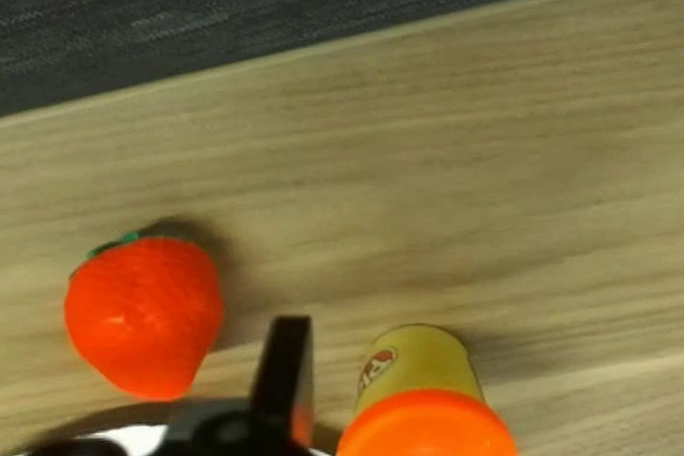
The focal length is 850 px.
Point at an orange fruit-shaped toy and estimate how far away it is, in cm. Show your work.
Position in the image: (142, 304)
Edges: (105, 377), (181, 240)
Size in pixels = √((181 − 105)² + (377 − 240)²) = 157 px
Actual size ≈ 4.4 cm
Distance = focal length × actual size / size in pixels = 850 × 4.4 / 157 = 23.8 cm
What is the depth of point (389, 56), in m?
0.25
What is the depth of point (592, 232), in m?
0.27
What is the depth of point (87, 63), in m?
1.35
